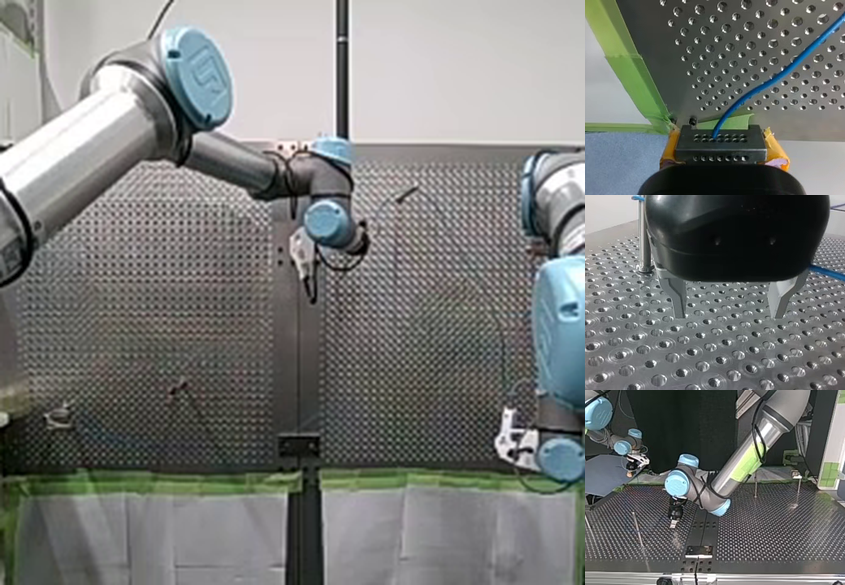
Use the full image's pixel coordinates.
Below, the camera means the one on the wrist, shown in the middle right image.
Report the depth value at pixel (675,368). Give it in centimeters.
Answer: About 14.8 centimeters.
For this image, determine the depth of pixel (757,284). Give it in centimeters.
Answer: About 28.2 centimeters.
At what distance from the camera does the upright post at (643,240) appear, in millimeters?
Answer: About 254 millimeters.
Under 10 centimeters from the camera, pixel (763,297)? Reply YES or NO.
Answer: NO.
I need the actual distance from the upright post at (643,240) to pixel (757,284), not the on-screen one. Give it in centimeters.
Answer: About 13.3 centimeters.
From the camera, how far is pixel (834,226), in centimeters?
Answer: About 105.3 centimeters.
